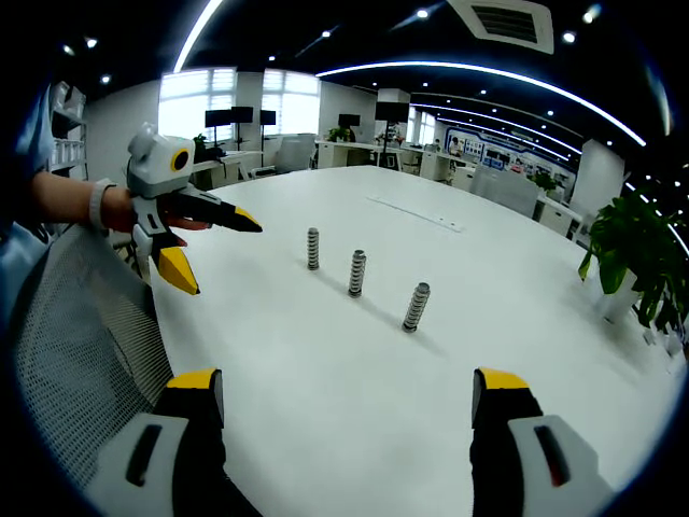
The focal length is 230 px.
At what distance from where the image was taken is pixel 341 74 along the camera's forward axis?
406.8 cm

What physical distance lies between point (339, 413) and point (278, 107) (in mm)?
5552

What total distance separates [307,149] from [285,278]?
8.927ft

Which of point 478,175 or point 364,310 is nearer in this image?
point 364,310

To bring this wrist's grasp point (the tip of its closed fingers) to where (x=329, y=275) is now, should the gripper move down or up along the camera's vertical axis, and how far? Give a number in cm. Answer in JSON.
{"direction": "up", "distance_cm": 5.0}

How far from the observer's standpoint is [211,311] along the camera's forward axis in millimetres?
231

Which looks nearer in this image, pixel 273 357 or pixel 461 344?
pixel 273 357

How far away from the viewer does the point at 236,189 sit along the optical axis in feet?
2.269

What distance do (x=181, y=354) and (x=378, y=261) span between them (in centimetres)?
30.1

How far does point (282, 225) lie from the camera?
1.458 ft

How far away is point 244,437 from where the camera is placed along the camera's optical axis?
0.124m

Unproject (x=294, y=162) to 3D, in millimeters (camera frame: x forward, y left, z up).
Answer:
(2447, 649, 1246)

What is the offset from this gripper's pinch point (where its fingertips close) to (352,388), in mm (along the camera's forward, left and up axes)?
(51, 1, -43)

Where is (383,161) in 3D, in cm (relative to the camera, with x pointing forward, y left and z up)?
(363.8, -60.8, 185.0)

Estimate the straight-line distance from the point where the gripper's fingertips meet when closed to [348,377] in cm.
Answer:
7.1

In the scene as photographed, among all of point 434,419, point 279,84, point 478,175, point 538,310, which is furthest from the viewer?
point 279,84

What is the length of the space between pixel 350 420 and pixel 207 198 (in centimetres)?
29.7

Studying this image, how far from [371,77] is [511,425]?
616.9cm

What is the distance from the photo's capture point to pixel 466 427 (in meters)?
0.140

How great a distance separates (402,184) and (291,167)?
1.838m

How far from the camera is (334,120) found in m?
5.099

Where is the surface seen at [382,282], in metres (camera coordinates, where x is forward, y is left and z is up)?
(0.309, -0.046, -0.022)

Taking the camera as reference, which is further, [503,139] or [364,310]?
[503,139]

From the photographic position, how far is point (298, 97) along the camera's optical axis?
419.1cm

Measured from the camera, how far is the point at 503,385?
66 mm

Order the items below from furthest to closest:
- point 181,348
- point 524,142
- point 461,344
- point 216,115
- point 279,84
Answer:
1. point 524,142
2. point 279,84
3. point 216,115
4. point 461,344
5. point 181,348

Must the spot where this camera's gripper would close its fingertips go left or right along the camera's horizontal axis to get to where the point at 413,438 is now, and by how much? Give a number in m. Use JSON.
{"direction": "right", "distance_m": 0.047}
